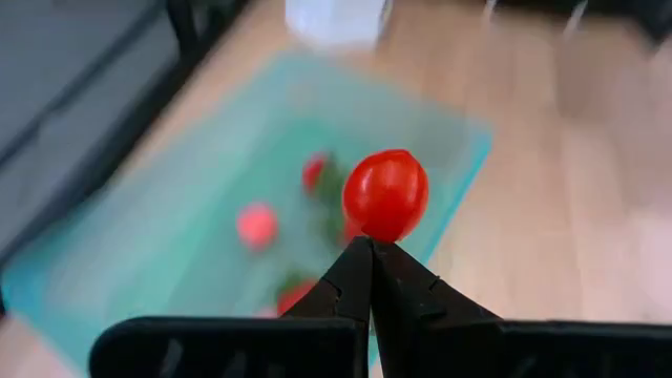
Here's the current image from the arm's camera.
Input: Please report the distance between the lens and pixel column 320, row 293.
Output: 0.067 m
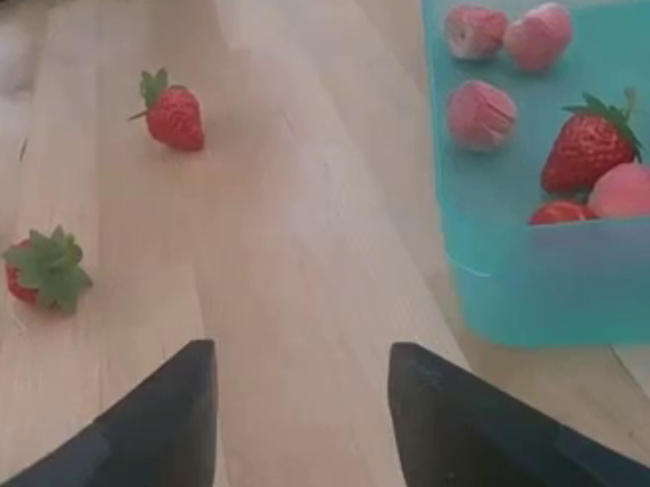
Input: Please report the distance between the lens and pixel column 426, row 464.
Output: 0.090 m
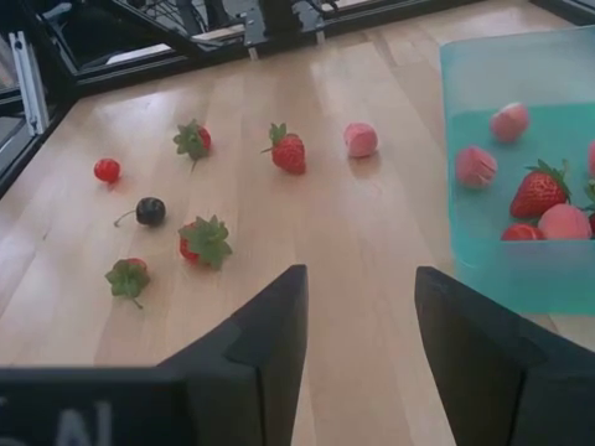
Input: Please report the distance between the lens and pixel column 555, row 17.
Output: 0.507 m
